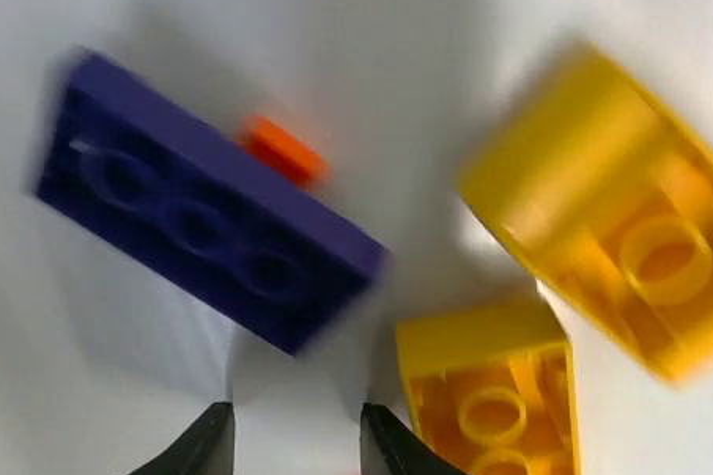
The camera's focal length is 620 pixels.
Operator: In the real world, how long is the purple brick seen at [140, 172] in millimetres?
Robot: about 61 millimetres
